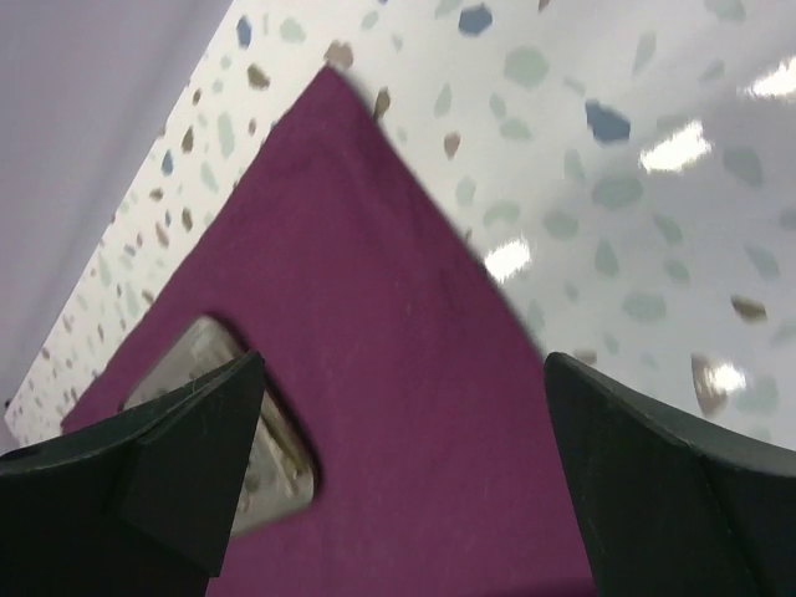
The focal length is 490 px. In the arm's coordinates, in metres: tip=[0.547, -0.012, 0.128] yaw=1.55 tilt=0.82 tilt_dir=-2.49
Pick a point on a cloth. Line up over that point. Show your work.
Cloth: at (402, 361)
Going straight down, the gripper lands at: (528, 295)
Offset right in the image ~ -0.072 m
Offset up in the image ~ -0.050 m
Image right, in the arm's axes = (cos(yaw), sin(yaw)) = (cos(1.55), sin(1.55)) = (0.021, 1.000)
Image up, in the arm's axes = (-sin(yaw), cos(yaw)) = (-1.000, 0.021)
Move = offset right * image right + offset up * image up = -0.072 * (0.021, 1.000) + (-0.050) * (-1.000, 0.021) = (0.048, -0.073) m
Target = tip + move = (0.547, -0.012) + (0.048, -0.073) = (0.595, -0.085) m
Distance to move = sqrt(0.048**2 + (-0.073)**2) = 0.087 m
Already lined up (within 0.02 m)? 0.087 >= 0.02, so no
